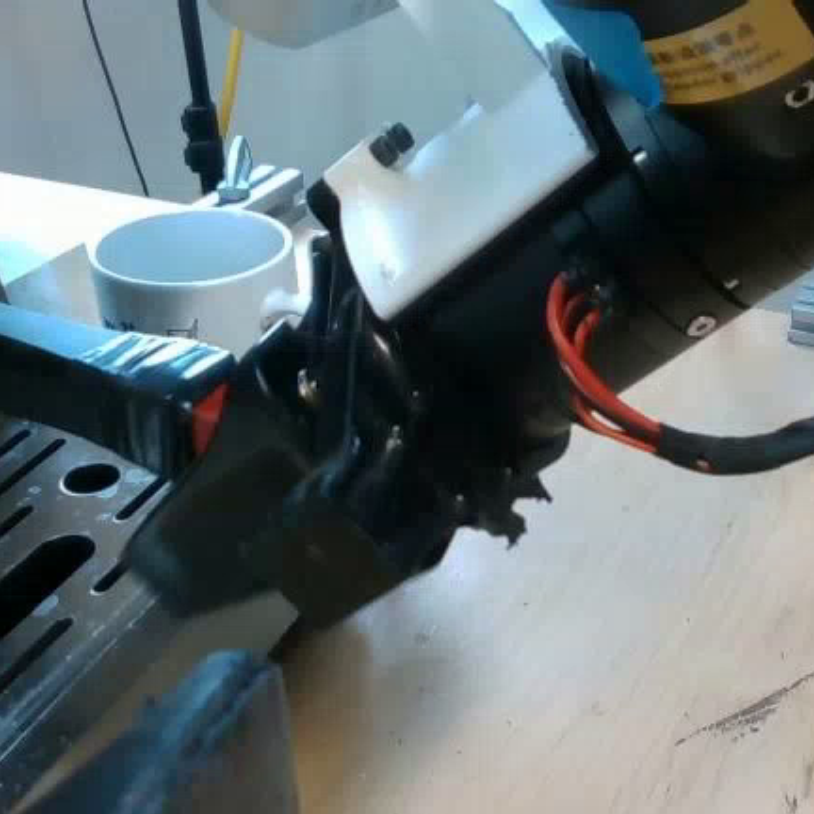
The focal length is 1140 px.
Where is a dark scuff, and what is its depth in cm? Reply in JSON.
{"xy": [750, 713], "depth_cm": 39.0}
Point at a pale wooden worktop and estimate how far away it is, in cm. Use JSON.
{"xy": [713, 566], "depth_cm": 45.5}
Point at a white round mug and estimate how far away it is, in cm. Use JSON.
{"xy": [195, 264], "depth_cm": 50.3}
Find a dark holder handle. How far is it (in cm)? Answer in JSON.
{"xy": [53, 362], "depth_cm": 26.2}
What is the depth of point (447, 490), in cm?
23.1
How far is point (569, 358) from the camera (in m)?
0.209
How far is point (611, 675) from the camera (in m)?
0.403
